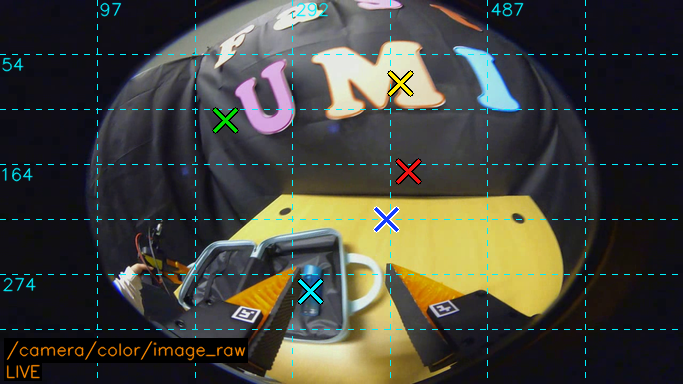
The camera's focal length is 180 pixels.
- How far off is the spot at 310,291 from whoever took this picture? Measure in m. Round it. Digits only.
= 0.30
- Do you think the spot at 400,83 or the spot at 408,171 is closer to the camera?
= spot at 400,83
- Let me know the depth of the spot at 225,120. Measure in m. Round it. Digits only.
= 0.57
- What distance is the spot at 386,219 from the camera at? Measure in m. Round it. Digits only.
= 0.51
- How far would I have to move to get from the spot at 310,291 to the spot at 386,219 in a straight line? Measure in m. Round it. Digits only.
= 0.32
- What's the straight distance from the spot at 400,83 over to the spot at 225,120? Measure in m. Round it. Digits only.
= 0.74
